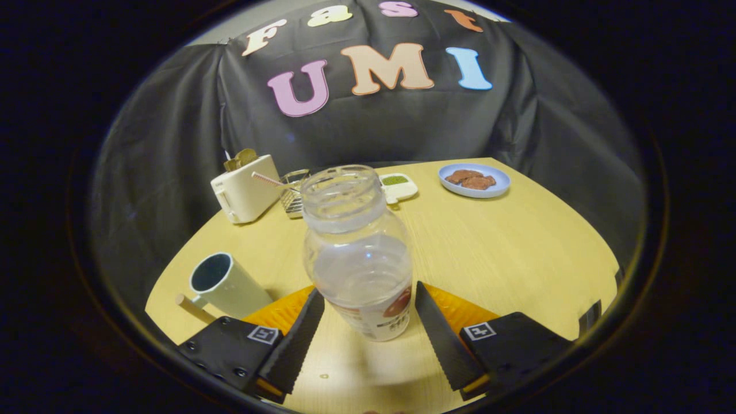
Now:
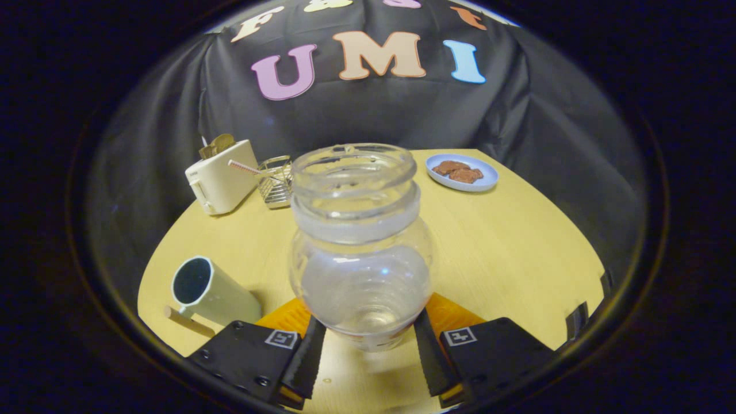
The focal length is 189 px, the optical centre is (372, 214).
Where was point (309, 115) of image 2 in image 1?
[327, 131]
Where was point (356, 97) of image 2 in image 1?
[370, 112]
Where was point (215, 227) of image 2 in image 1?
[238, 234]
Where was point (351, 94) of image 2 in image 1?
[365, 108]
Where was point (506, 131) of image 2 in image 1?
[519, 137]
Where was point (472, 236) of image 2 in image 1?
[482, 239]
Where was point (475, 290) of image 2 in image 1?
[483, 292]
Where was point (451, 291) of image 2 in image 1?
[457, 293]
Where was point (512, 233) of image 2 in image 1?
[524, 236]
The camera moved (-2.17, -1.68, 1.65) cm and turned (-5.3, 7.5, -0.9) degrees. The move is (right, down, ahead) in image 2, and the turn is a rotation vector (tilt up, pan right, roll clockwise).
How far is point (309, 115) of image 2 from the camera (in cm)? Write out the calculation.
In image 1: (327, 131)
Lens distortion: too large to triangulate
Depth by eye ≈ 66.9 cm
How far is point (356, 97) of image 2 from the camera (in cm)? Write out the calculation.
In image 1: (370, 112)
Lens distortion: too large to triangulate
Depth by eye ≈ 61.6 cm
